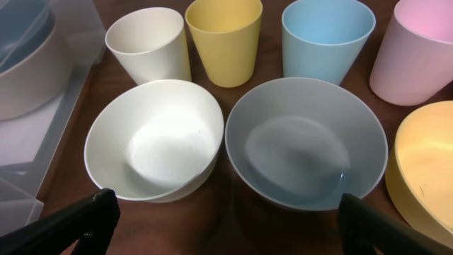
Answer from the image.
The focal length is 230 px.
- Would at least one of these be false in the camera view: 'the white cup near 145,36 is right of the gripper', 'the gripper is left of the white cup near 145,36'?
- Yes.
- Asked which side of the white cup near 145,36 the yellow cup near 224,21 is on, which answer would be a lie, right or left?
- Left.
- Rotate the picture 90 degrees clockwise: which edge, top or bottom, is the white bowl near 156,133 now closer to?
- Top.
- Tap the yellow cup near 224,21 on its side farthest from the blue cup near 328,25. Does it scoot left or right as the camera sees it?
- Right.
